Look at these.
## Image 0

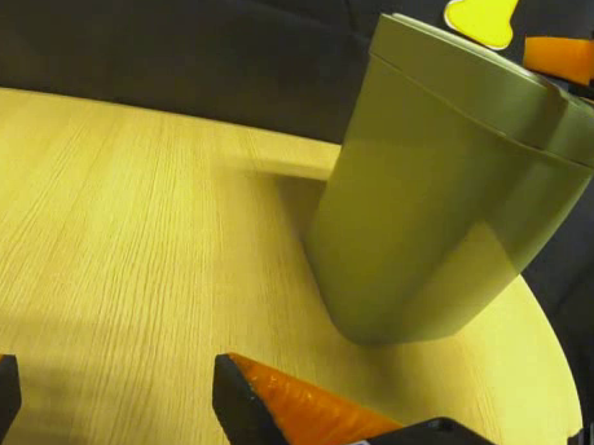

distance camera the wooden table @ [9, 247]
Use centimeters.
32 centimeters
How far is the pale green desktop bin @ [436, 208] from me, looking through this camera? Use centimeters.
27 centimeters
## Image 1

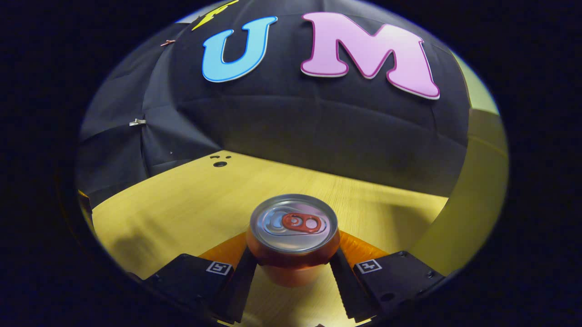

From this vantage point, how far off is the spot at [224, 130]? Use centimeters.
57 centimeters
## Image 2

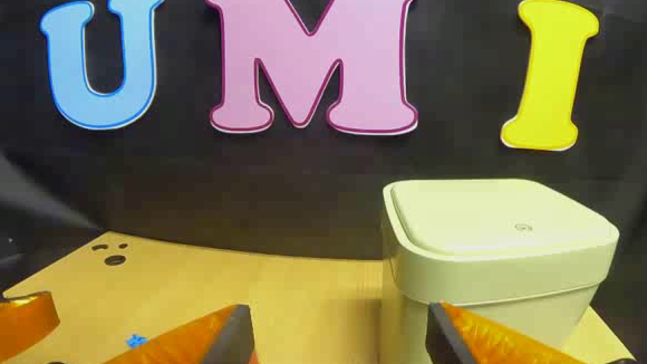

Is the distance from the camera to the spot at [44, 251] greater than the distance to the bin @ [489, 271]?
Yes
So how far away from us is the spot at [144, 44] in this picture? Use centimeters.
56 centimeters
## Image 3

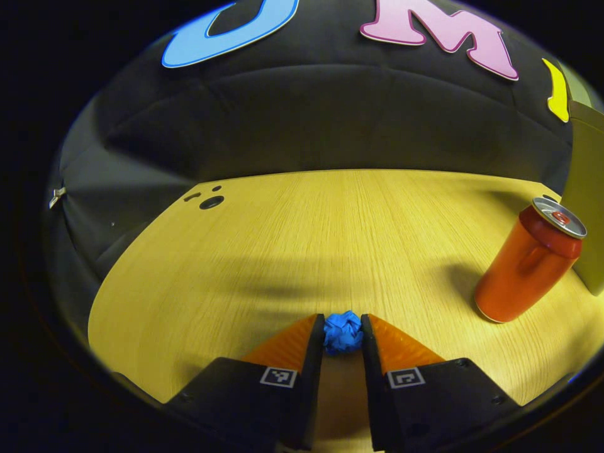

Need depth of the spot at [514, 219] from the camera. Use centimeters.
21 centimeters
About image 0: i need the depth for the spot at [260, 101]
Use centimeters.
64 centimeters
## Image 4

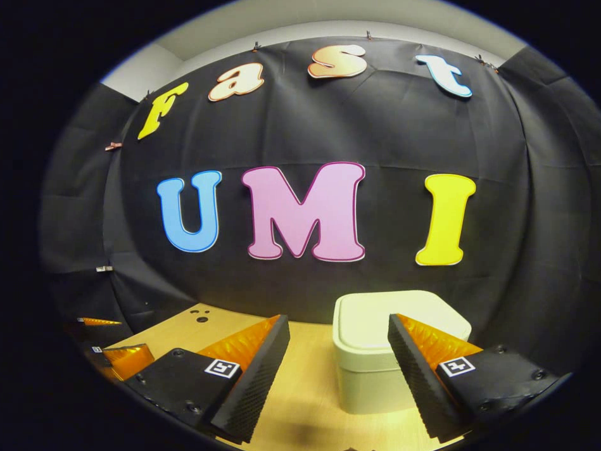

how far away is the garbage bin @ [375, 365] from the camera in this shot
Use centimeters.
18 centimeters
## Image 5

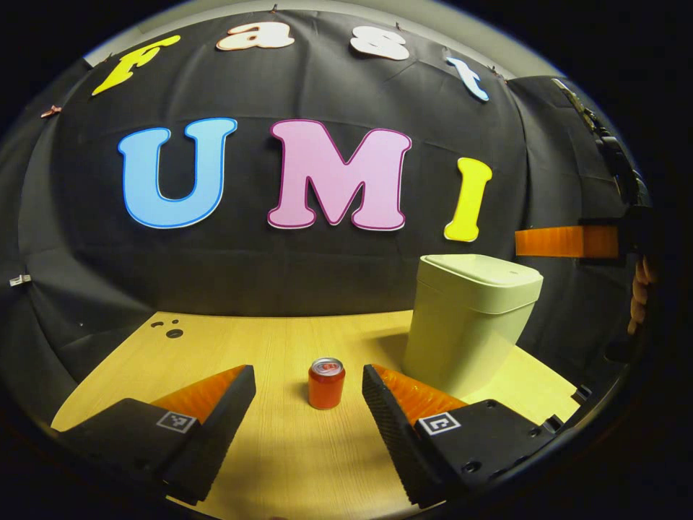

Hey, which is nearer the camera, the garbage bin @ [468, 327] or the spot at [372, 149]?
The garbage bin @ [468, 327]
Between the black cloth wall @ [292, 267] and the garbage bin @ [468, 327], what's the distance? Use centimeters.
45 centimeters
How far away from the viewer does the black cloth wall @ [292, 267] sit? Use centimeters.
60 centimeters
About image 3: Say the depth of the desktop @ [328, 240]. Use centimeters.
24 centimeters
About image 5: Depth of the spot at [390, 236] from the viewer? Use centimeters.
63 centimeters
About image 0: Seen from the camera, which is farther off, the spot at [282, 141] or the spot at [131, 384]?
The spot at [282, 141]
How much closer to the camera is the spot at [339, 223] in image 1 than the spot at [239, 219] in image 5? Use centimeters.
23 centimeters
